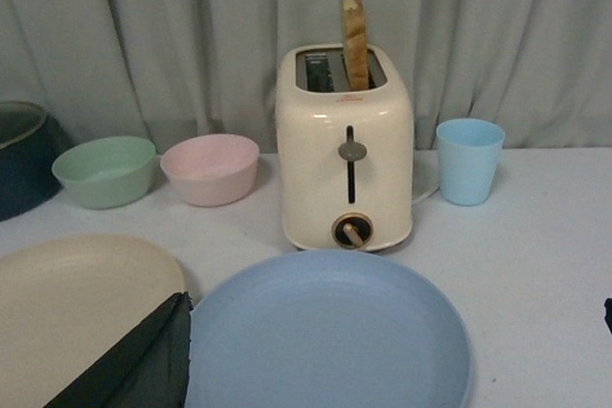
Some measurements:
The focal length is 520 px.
L/R of the beige plate at pixel (x=40, y=329) w.r.t. gripper ... left
the blue plate at pixel (x=323, y=362) offset left or right of the gripper (mm; count left as positive) ... 20
depth of the beige plate at pixel (x=40, y=329) (mm) ... 440
Image vertical correction to aim the fingers at the beige plate at pixel (x=40, y=329) ... down
lens-to-blue plate at pixel (x=323, y=362) distance (mm) ... 405
TCP vertical move in camera frame for the blue plate at pixel (x=323, y=362) ... down
